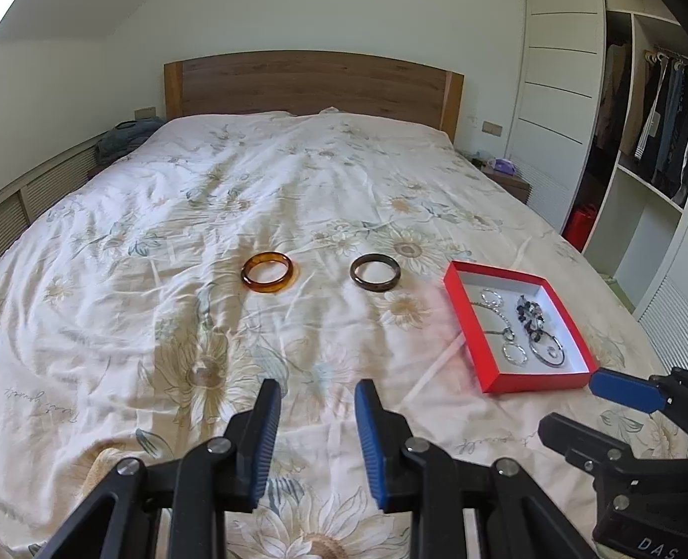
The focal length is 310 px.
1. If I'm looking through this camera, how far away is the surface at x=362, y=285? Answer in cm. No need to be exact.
43 centimeters.
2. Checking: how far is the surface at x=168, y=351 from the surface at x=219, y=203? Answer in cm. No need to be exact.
42 centimeters.
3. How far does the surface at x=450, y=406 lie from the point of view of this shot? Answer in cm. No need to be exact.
30 centimeters.
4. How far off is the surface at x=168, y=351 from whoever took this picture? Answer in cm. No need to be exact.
28 centimeters.
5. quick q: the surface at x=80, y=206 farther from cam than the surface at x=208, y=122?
No.
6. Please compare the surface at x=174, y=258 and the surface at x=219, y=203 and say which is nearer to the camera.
The surface at x=174, y=258.
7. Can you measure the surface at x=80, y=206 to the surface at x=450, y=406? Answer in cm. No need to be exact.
99 centimeters.
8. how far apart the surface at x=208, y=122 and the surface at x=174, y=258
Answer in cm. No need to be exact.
122 centimeters.
